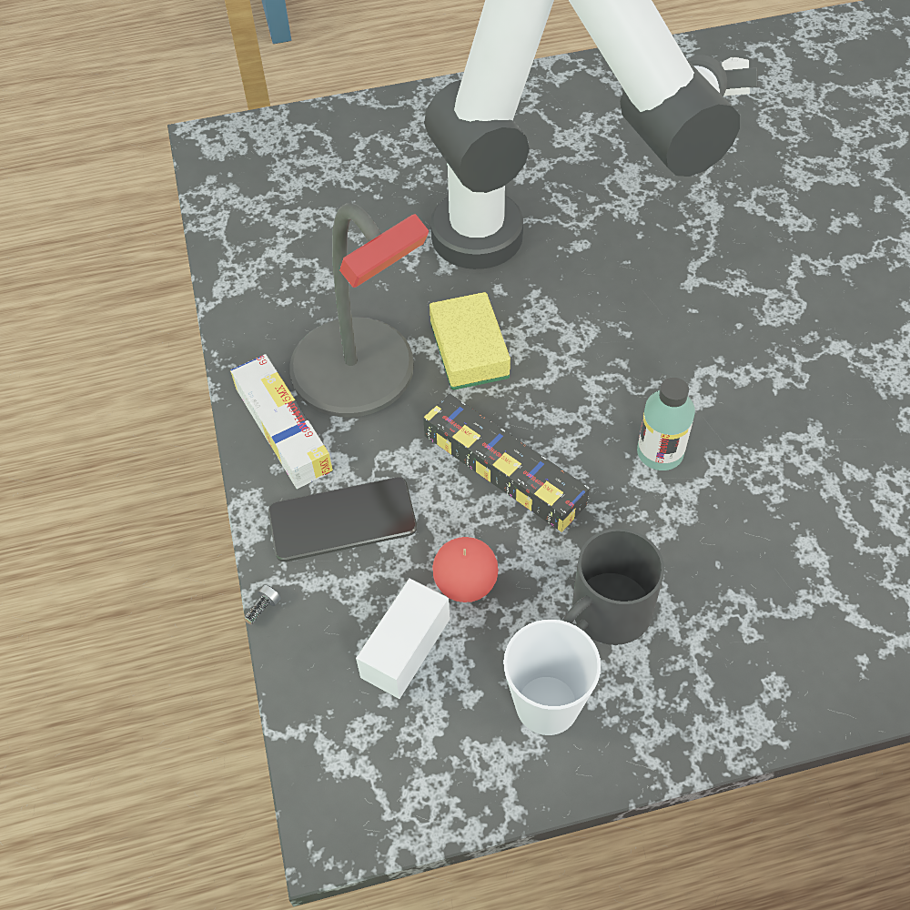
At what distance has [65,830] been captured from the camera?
6.088 feet

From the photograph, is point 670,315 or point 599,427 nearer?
point 599,427

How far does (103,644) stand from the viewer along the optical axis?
6.719ft

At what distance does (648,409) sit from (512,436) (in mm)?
153

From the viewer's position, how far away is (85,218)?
8.843 feet

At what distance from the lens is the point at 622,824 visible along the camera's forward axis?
183.8cm

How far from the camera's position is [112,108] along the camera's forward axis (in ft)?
9.619

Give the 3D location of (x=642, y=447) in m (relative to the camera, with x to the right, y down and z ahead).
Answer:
(0.210, -0.009, 1.237)

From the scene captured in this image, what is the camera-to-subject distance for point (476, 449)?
122.3 cm

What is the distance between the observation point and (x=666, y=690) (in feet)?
3.601

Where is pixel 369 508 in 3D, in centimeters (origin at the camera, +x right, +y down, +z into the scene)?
(-9.4, 5.9, 121.7)

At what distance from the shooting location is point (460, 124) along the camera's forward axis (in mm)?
1279

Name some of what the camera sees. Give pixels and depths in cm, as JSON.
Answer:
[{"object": "mug", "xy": [619, 579], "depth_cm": 116.5}, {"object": "bottle", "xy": [666, 426], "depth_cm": 117.9}]

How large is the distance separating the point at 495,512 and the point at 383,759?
30.0cm

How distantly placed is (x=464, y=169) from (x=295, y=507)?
0.440m

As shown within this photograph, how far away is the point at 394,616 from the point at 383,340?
0.389m

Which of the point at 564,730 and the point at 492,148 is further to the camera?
the point at 492,148

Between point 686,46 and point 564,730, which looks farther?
point 686,46
